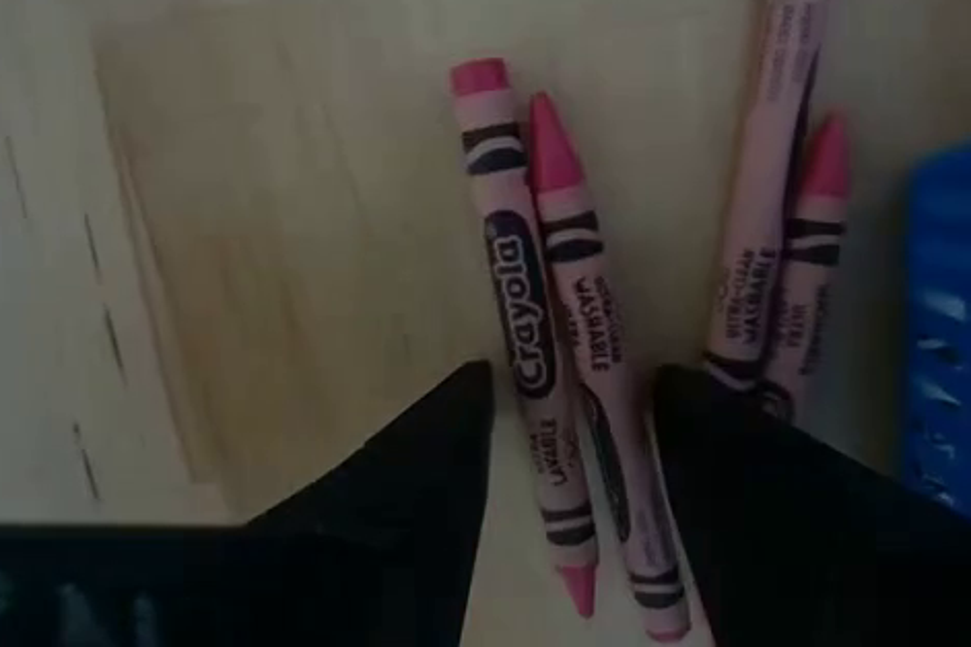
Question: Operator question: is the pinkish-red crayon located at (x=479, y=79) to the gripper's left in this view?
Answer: Yes.

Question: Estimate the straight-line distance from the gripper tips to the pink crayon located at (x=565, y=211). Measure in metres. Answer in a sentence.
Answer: The gap from the gripper tips to the pink crayon located at (x=565, y=211) is around 0.032 m.

